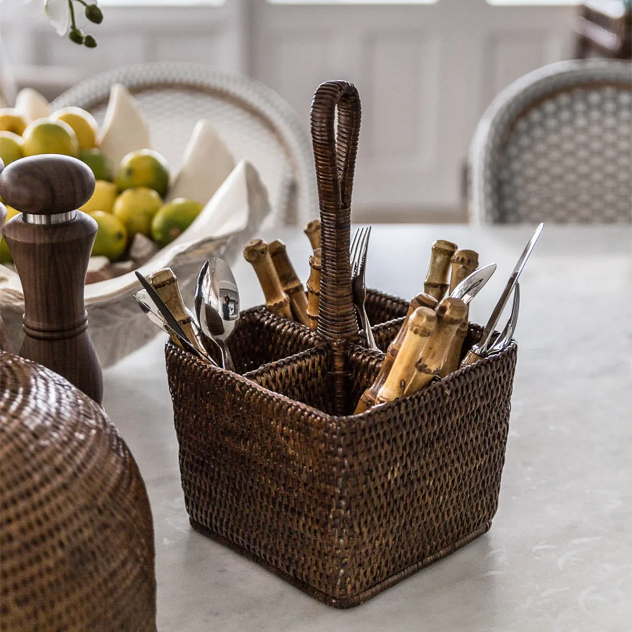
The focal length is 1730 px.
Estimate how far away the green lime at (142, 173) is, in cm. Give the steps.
Endpoints: (116, 174), (170, 174)
Real size ≈ 5.7 cm
Size in the image = 170 − 116 = 54 px
Depth = focal length × real size / size in the image = 1730 × 5.7 / 54 = 182.6 cm
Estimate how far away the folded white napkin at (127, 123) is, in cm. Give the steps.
Endpoints: (113, 84), (150, 148)
Real size ≈ 8.3 cm
Size in the image = √((150 − 113)² + (148 − 84)²) = 74 px
Depth = focal length × real size / size in the image = 1730 × 8.3 / 74 = 194.0 cm
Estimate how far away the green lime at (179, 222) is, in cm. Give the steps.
Endpoints: (156, 244), (198, 202)
Real size ≈ 6.1 cm
Size in the image = √((198 − 156)² + (244 − 202)²) = 59 px
Depth = focal length × real size / size in the image = 1730 × 6.1 / 59 = 178.9 cm
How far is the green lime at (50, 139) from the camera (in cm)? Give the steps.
Endpoints: (22, 136), (76, 136)
Real size ≈ 5.6 cm
Size in the image = 76 − 22 = 54 px
Depth = focal length × real size / size in the image = 1730 × 5.6 / 54 = 179.4 cm
